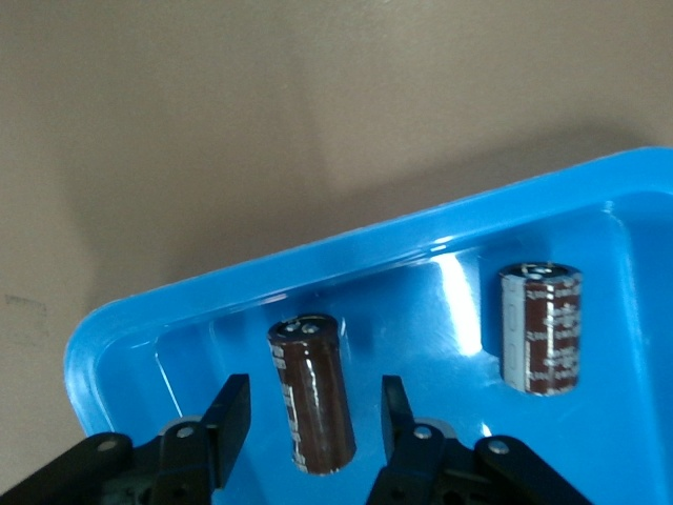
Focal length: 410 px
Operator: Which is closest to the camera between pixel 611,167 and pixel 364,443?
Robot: Pixel 611,167
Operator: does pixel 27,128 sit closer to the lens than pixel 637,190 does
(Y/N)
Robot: N
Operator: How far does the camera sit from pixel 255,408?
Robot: 196 mm
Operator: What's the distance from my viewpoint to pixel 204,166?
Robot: 175 mm
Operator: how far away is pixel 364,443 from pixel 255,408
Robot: 56 mm
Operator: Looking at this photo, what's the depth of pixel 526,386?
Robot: 160 mm
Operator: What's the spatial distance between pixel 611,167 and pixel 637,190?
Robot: 13 mm
